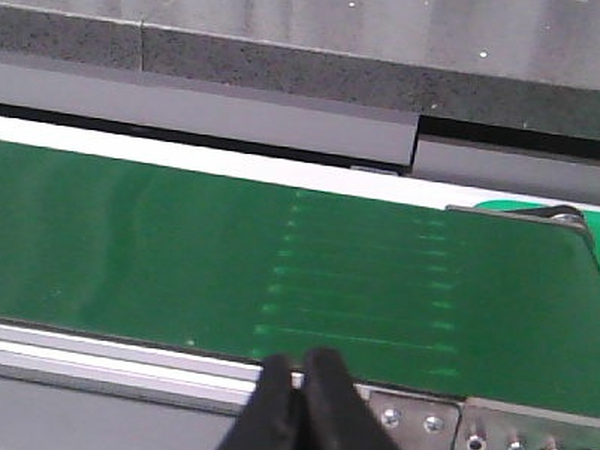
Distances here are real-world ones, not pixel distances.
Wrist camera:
The straight-line distance between pixel (x=285, y=413) and pixel (x=584, y=320) is 26.1 cm.
Of pixel (x=464, y=413) and pixel (x=584, y=320), the lower depth value goes to pixel (x=464, y=413).
Pixel (x=285, y=413) is at a depth of 9.3 cm.
The camera's distance to pixel (x=478, y=355) comes out to 29.3 cm.
Out of pixel (x=300, y=219) and pixel (x=156, y=383), closest to the camera is pixel (x=156, y=383).
The depth of pixel (x=175, y=390) is 28.1 cm.
